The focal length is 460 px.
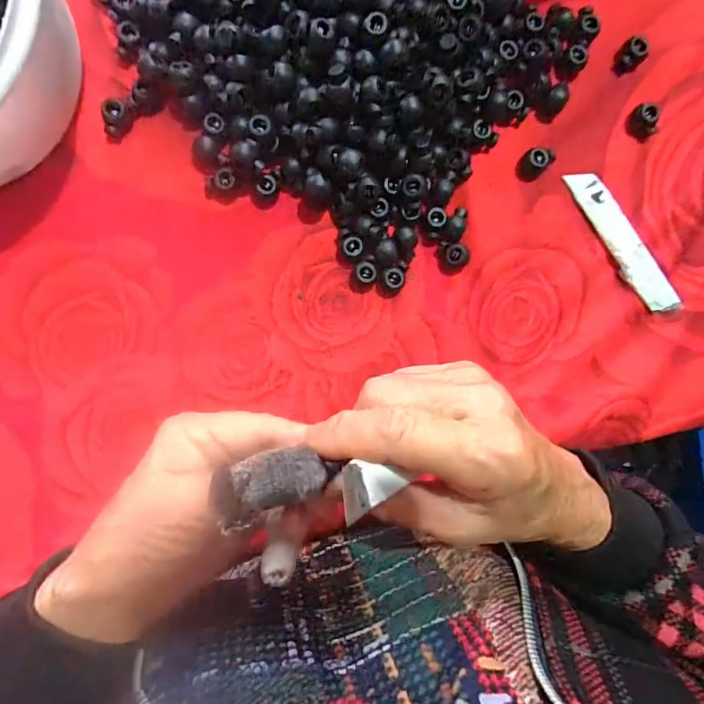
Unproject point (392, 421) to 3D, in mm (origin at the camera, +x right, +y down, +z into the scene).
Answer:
(15, 25, 166)

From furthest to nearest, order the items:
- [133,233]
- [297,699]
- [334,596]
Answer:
[133,233], [334,596], [297,699]

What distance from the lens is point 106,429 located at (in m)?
0.27

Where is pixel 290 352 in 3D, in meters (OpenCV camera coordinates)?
(-0.037, 0.000, 0.275)

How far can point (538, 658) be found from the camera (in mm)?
193

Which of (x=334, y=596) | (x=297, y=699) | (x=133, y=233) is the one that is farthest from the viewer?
(x=133, y=233)

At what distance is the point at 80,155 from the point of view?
261 millimetres

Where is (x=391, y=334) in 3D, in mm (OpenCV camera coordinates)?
(24, -11, 281)

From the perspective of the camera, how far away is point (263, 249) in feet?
0.90

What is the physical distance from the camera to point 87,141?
260 mm

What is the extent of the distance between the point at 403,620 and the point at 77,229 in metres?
0.27

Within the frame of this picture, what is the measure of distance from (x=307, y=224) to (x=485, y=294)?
0.12 metres

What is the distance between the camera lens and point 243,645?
199 mm

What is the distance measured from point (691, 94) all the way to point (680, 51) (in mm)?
27

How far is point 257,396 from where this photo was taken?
271 millimetres

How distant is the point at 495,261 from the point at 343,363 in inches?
4.41

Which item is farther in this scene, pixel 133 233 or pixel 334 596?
pixel 133 233

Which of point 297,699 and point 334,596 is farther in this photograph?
point 334,596

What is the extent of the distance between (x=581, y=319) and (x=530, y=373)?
4.7 cm

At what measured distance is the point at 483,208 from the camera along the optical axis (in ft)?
0.91

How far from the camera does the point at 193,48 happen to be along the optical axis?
0.25 metres

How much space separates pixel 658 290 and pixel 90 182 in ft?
1.13

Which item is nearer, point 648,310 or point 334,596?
point 334,596
